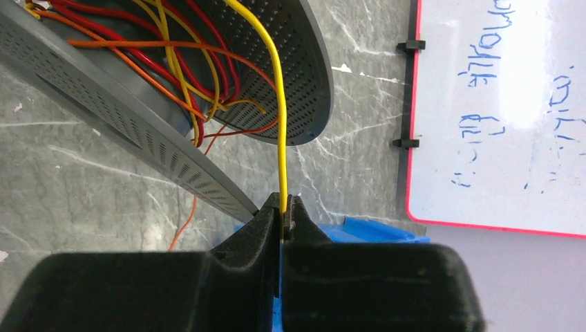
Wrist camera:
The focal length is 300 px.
So how far away from us is the blue bin at (373, 232) in this picture? Tell me briefly. Depth: 39.5 centimeters.
What is the distance between the camera and point (333, 213)? Tell me briefly. 42.7 centimeters.
Of the whiteboard at (504, 104) and point (120, 166), which has the smaller depth? Answer in a sentence. Point (120, 166) is nearer the lens.
